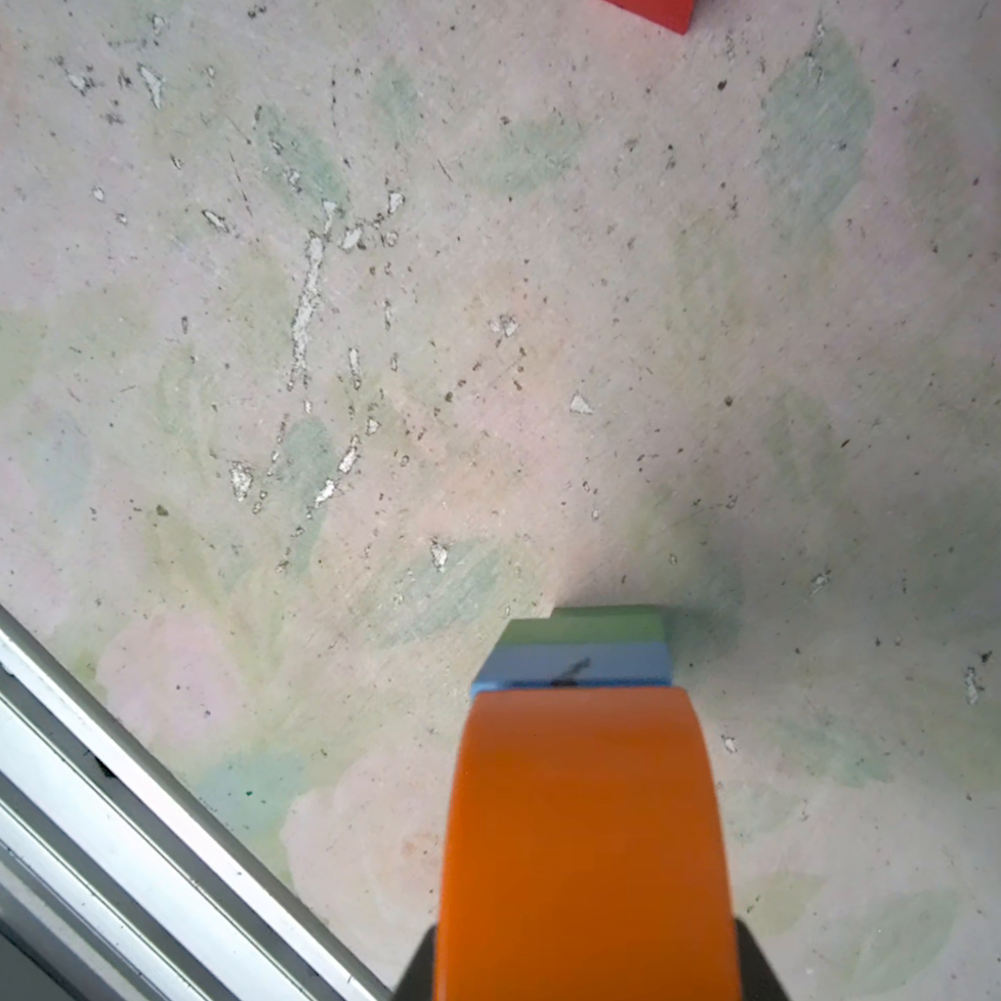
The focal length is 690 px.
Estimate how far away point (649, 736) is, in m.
0.089
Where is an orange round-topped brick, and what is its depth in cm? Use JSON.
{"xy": [585, 971], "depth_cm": 7.2}
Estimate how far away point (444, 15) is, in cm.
19.7
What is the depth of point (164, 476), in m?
0.221
